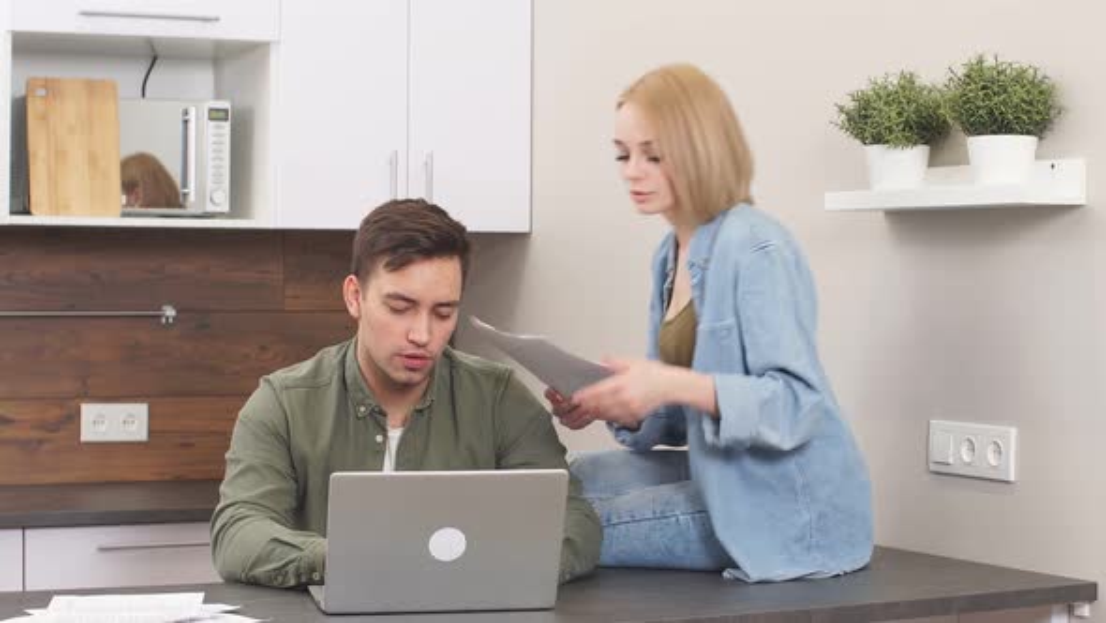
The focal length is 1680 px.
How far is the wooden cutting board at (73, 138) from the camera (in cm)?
351.0
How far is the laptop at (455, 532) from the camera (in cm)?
202.0
